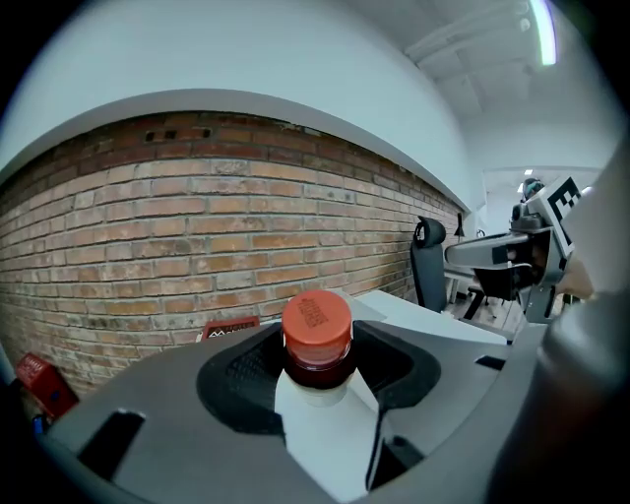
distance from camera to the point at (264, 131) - 38.9cm
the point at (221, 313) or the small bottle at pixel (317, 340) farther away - the point at (221, 313)
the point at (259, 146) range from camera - 39.1cm
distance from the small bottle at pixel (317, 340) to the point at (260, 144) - 53.2cm
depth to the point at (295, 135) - 43.9cm
